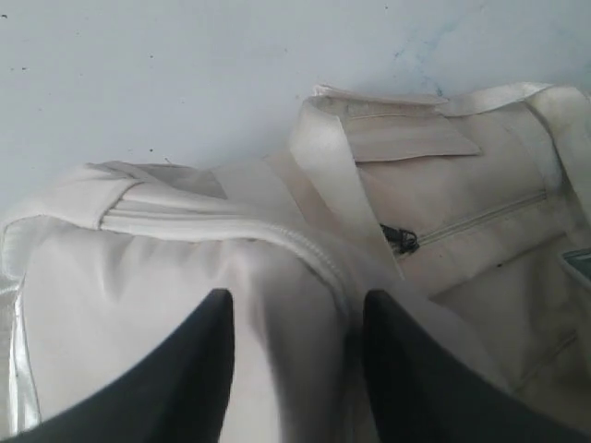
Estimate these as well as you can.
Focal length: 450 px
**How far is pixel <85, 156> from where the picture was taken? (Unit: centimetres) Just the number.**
31.9

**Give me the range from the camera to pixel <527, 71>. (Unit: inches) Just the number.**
17.4

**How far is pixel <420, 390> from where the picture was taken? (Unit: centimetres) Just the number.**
7.3

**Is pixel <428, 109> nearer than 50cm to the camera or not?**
Yes

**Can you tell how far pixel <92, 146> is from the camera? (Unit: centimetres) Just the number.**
32.3

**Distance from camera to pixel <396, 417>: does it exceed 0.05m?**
Yes

